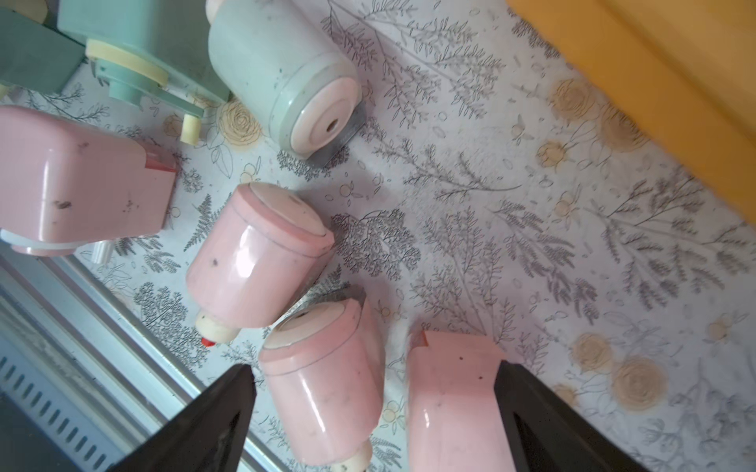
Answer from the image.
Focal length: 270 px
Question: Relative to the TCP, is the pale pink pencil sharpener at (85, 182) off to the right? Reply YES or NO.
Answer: NO

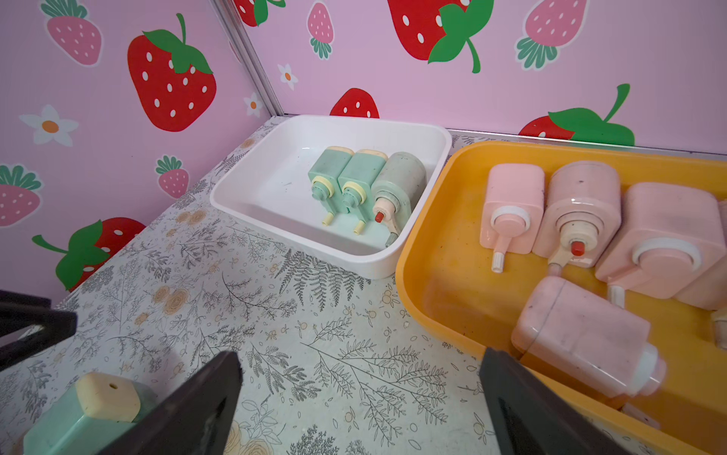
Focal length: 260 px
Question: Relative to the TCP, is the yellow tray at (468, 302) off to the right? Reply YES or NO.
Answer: YES

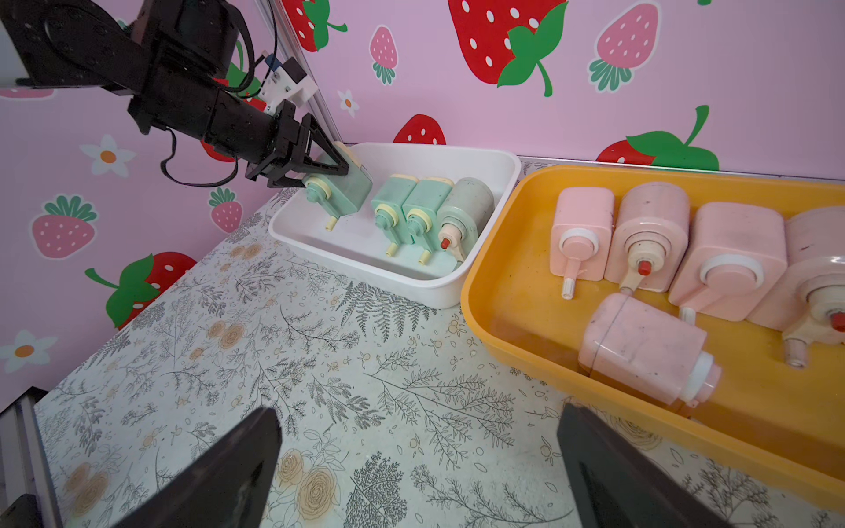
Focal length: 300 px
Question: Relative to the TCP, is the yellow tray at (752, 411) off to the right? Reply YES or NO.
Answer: YES

